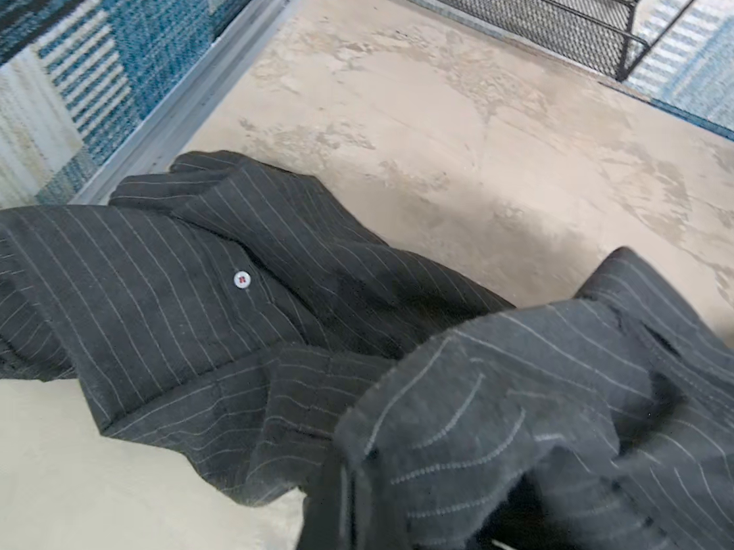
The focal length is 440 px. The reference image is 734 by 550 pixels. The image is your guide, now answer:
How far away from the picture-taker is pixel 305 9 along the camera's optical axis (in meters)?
0.495

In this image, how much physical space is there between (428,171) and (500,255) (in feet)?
0.337

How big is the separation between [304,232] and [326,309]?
0.056 meters

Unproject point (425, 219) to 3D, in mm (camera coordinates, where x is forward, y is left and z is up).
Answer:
(410, -53, 51)

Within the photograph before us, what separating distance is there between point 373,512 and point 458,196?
1.233 ft

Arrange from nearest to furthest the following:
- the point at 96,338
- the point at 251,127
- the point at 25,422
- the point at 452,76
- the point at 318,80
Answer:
the point at 96,338, the point at 25,422, the point at 251,127, the point at 318,80, the point at 452,76

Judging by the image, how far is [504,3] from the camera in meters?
0.485

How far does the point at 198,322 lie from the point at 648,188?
0.464 m

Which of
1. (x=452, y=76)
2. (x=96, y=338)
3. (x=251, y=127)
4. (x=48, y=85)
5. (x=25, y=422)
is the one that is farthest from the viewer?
(x=452, y=76)

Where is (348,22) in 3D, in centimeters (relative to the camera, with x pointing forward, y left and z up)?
(49.7, 2.3, 28.6)

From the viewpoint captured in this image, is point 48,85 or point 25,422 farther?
point 48,85

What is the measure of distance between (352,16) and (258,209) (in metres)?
0.315

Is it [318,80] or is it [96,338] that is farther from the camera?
[318,80]

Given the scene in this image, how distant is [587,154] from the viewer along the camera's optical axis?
18.80 inches

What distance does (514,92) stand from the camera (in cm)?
49.8

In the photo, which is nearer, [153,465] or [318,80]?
[153,465]

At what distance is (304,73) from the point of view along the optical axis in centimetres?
45.5

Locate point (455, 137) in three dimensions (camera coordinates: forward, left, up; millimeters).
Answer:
(455, -92, 138)

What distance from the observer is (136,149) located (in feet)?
1.412

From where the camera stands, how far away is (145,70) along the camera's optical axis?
421 mm

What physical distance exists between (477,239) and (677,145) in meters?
0.293

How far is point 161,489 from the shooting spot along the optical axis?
300 millimetres

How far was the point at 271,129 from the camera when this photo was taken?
42.0cm
